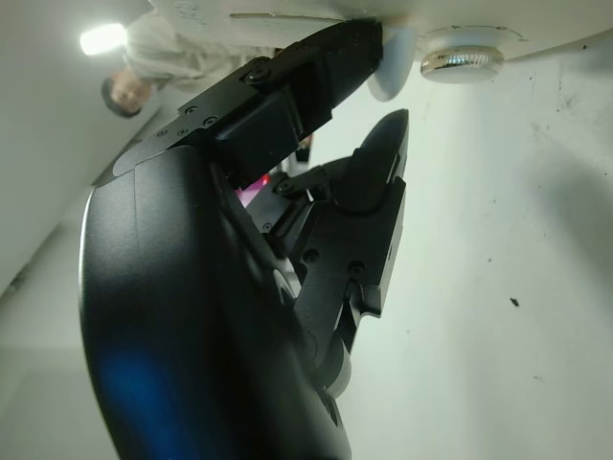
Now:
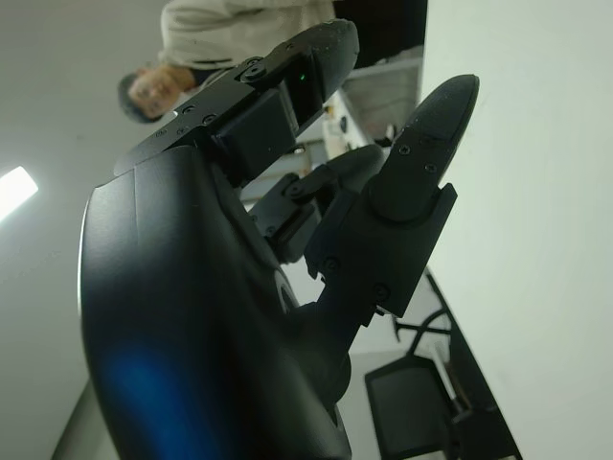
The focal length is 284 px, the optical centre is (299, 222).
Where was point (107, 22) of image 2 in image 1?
out of view
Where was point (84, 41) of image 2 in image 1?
out of view
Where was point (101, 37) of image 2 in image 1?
out of view
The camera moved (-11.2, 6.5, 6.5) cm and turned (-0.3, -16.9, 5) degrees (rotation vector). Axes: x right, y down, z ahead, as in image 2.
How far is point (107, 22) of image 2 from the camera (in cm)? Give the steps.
In image 1: out of view, so can't triangulate
Depth ~ 246.7 cm
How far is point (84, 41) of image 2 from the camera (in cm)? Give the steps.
In image 1: out of view, so can't triangulate
Depth ~ 249.6 cm
